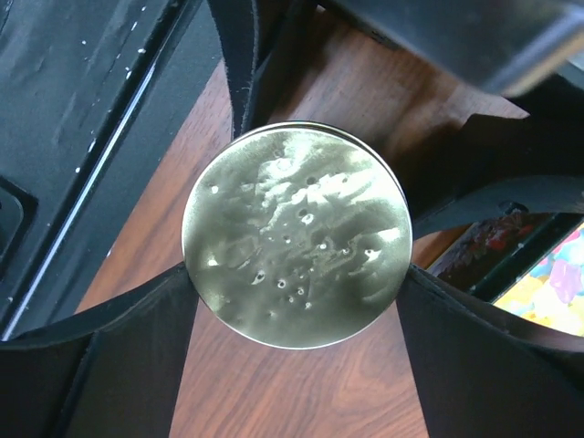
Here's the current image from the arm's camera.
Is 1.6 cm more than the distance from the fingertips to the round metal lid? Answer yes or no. No
